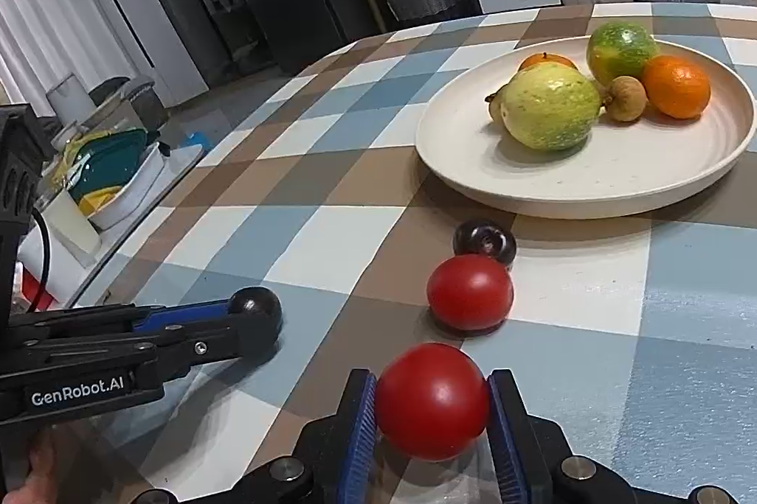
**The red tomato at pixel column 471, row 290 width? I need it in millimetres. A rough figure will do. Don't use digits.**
Thirty-four millimetres

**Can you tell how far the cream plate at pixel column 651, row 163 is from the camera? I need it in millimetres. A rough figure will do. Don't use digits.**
Two hundred eighteen millimetres

